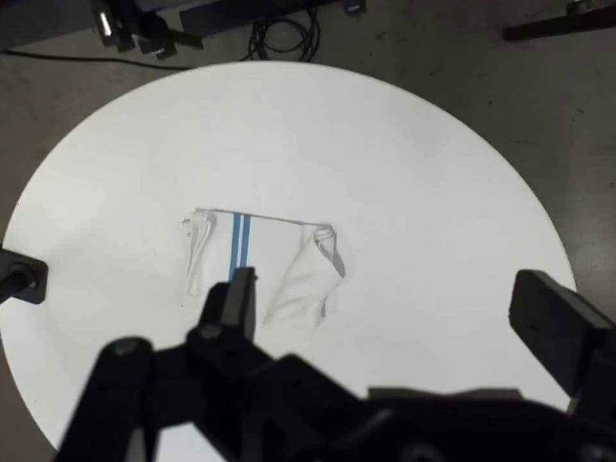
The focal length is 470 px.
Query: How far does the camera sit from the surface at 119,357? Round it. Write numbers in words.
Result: Ten centimetres.
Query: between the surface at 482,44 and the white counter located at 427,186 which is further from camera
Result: The surface at 482,44.
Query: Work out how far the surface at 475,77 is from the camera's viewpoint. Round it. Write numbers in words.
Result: One hundred twenty centimetres.
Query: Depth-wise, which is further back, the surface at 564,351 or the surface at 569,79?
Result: The surface at 569,79.
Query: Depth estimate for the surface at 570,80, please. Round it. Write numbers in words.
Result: One hundred nineteen centimetres.
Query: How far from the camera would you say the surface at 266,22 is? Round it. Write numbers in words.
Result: One hundred twenty-two centimetres.
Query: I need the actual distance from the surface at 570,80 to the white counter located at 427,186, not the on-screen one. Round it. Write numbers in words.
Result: Eighty-one centimetres.
